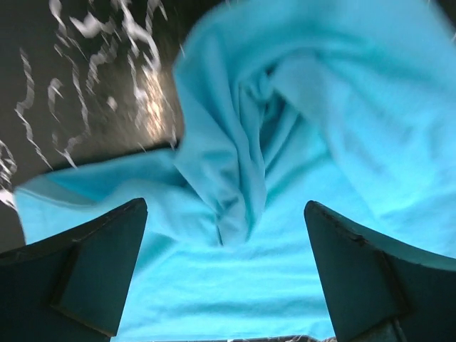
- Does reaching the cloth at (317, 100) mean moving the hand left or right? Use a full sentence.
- The lateral correction needed for the cloth at (317, 100) is to the right.
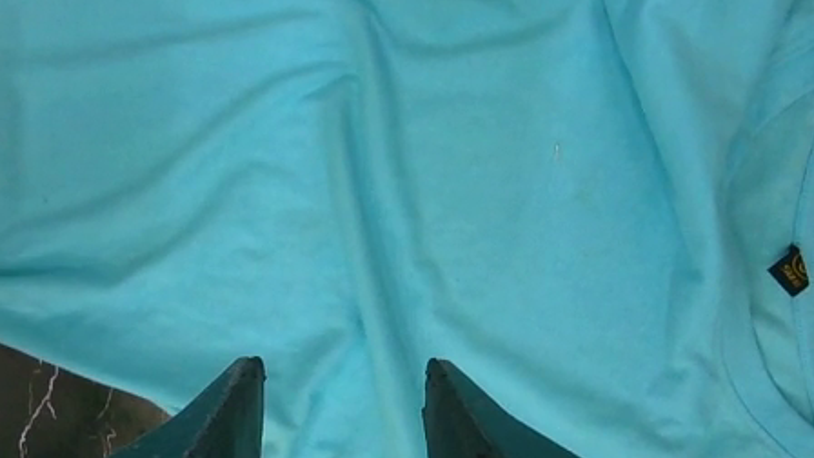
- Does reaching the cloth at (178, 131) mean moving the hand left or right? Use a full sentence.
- The lateral correction needed for the cloth at (178, 131) is to the left.
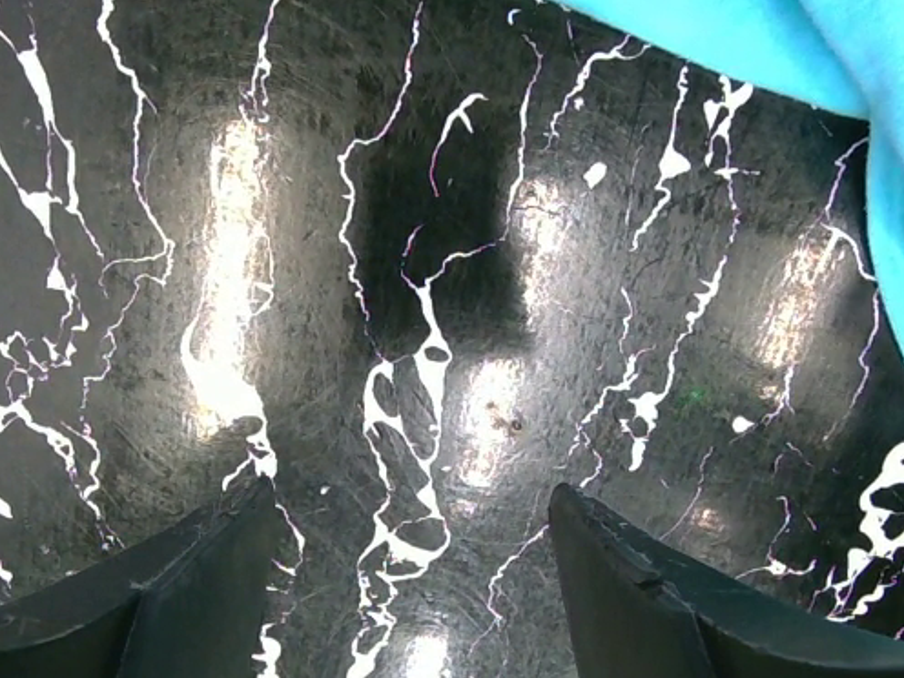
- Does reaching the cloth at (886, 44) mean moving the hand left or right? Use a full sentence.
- The lateral correction needed for the cloth at (886, 44) is to the right.
